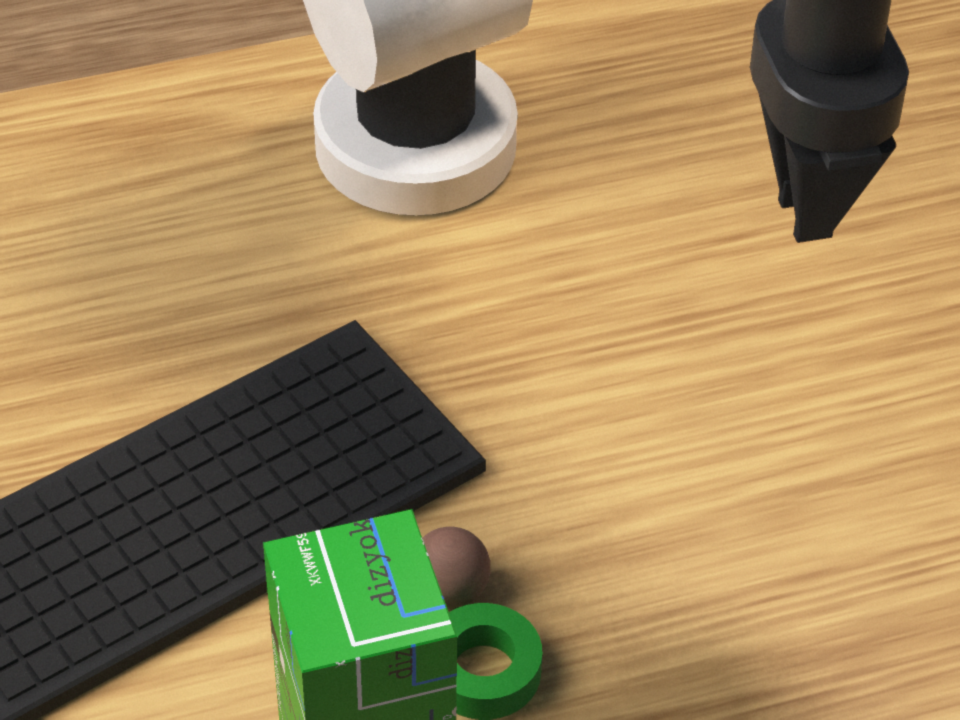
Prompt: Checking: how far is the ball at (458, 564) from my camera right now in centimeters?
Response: In camera coordinates, the ball at (458, 564) has a depth of 122 cm.

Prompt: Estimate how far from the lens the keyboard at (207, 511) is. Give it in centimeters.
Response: Seen from the camera, the keyboard at (207, 511) lies at a depth of 126 cm.

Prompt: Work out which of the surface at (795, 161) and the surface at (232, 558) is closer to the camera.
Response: When the surface at (795, 161) and the surface at (232, 558) are compared by distance to the camera, the closer is the surface at (795, 161).

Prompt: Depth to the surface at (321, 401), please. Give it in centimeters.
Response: The depth of the surface at (321, 401) is 132 cm.

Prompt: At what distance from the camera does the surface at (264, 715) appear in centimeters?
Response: The range from the camera to the surface at (264, 715) is 120 cm.

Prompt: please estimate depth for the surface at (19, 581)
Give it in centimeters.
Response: The z-distance from the camera to the surface at (19, 581) is 123 cm.

